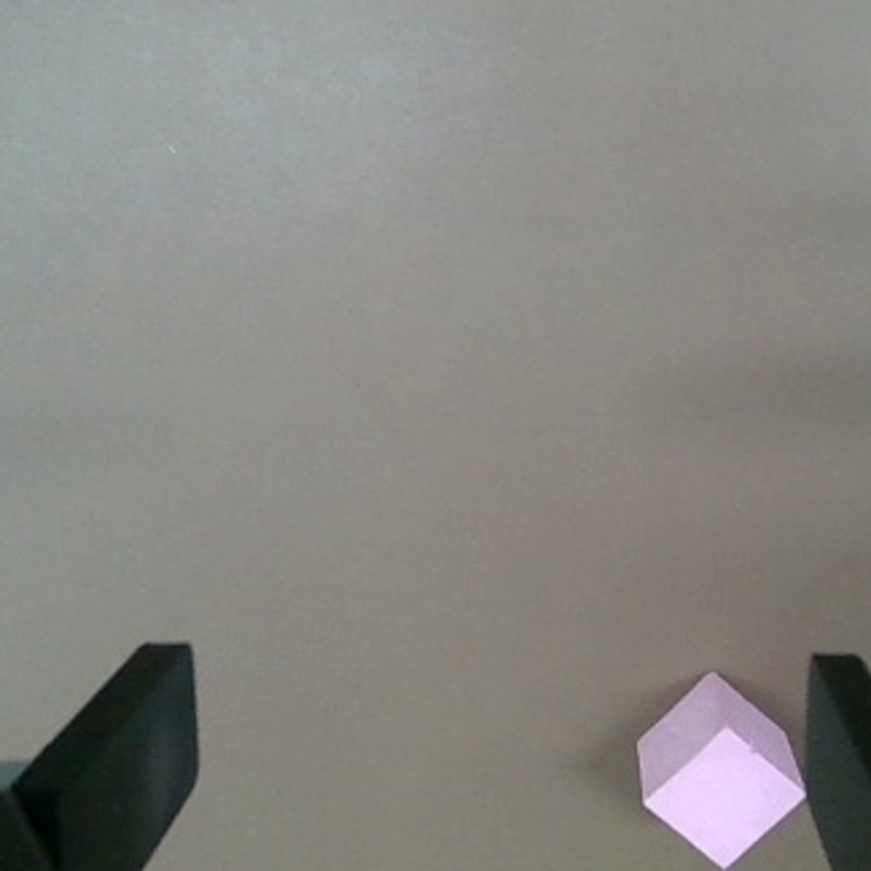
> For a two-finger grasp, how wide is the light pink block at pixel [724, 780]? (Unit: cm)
8.0 cm
